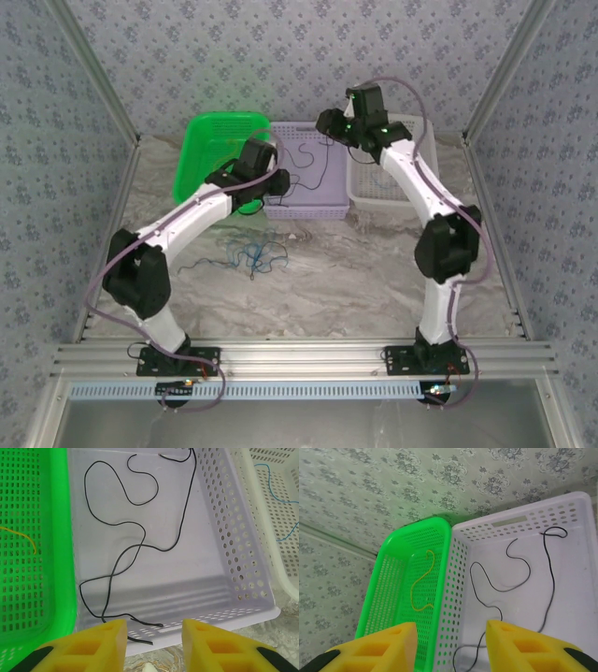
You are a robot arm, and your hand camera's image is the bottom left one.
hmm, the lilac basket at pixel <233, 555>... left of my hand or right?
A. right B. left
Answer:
A. right
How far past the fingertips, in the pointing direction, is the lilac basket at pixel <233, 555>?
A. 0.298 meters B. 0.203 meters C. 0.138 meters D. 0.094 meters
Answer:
B. 0.203 meters
